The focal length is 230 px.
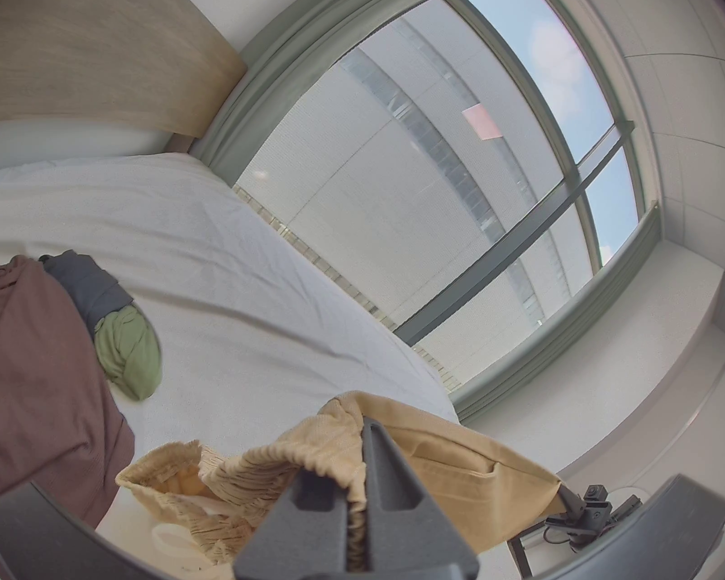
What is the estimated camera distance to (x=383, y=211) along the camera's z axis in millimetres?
1234

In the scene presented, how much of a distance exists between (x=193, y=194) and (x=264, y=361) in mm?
644

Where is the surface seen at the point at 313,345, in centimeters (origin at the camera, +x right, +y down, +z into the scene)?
(-13.9, 16.0, 65.1)

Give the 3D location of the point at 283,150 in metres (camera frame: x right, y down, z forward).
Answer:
(-0.389, -0.705, 1.043)

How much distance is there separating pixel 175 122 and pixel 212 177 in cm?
28.7

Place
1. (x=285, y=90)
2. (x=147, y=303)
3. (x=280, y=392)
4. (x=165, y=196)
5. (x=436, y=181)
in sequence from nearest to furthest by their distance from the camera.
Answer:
(x=147, y=303) → (x=280, y=392) → (x=165, y=196) → (x=285, y=90) → (x=436, y=181)

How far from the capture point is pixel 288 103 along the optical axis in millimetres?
819

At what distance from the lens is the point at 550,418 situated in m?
1.37

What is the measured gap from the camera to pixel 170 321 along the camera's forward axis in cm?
33.6

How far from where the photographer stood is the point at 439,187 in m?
1.21

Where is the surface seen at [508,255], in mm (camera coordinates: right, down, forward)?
(888, -215, 1287)

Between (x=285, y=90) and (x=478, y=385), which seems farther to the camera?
(x=478, y=385)

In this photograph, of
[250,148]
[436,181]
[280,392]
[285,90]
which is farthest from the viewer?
[436,181]

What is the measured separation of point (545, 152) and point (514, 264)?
2.531ft

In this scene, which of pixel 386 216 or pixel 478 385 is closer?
pixel 386 216

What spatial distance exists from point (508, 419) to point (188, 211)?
93.31 inches

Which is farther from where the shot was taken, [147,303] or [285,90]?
[285,90]

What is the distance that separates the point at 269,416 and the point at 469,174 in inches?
56.58

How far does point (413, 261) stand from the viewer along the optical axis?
4.519 feet

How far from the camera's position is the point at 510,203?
4.227 ft

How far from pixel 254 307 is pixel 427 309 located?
3.857ft

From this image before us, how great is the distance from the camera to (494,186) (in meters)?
1.24

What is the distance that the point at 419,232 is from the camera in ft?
4.29
